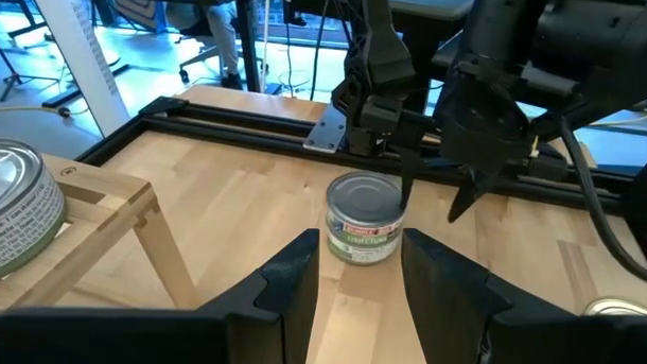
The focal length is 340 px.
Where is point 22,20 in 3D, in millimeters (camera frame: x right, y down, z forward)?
(-2826, -1515, 3264)

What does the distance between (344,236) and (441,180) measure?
19.0cm

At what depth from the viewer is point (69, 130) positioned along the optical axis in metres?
2.01

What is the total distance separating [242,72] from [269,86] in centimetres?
21.6

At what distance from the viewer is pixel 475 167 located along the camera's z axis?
269 millimetres

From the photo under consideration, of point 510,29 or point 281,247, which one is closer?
point 510,29

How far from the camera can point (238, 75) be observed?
2.17 meters

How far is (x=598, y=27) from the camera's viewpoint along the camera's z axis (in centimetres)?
21.3

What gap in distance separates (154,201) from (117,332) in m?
0.21

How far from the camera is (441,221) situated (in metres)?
0.41

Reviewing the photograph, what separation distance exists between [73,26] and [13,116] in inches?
42.05

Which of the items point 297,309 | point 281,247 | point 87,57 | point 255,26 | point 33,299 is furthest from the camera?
point 255,26

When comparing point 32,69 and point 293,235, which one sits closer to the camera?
point 293,235

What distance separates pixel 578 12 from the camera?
220mm

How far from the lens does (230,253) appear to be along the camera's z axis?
378 mm

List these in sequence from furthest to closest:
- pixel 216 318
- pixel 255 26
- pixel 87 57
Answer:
pixel 255 26 → pixel 87 57 → pixel 216 318

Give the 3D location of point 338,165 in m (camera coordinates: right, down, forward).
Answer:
(0.023, -0.025, 0.501)

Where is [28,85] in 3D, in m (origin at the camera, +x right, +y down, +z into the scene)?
(-2.081, -0.680, 2.436)

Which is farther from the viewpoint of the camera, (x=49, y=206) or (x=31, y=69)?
(x=31, y=69)

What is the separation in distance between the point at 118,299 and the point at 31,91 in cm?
279.5

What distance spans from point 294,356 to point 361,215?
10.57 inches

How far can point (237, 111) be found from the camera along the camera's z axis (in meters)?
0.59

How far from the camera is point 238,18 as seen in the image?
193.5cm
